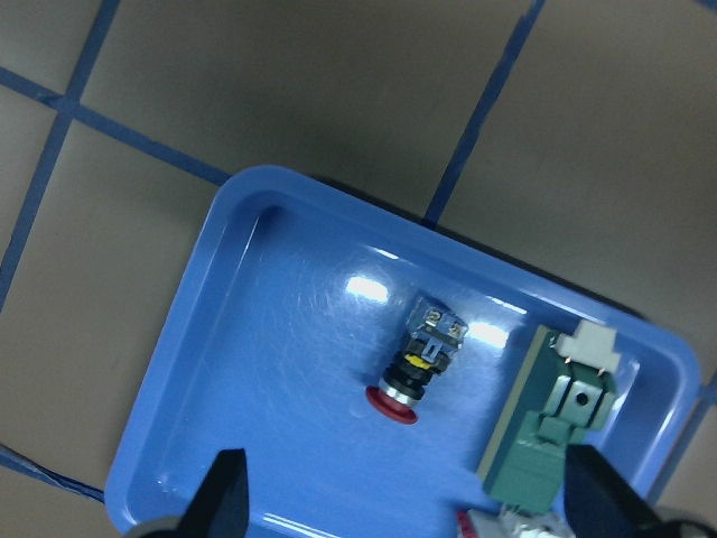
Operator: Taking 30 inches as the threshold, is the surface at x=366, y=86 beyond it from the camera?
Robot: No.
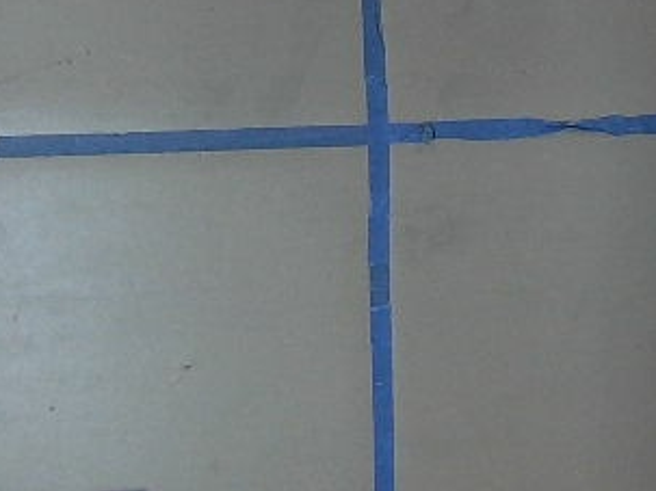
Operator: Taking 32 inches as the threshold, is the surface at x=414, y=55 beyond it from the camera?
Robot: No.
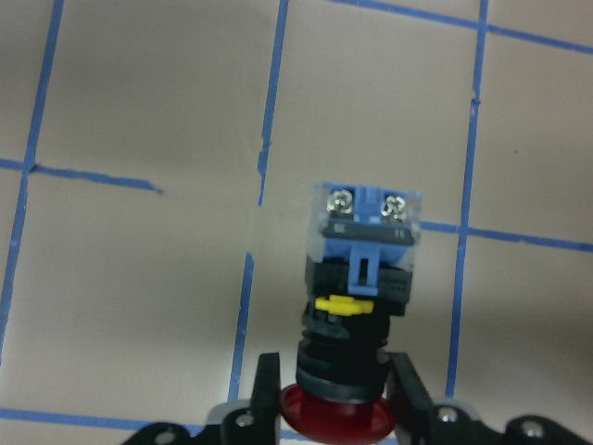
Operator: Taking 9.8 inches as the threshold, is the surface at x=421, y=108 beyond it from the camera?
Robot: Yes.
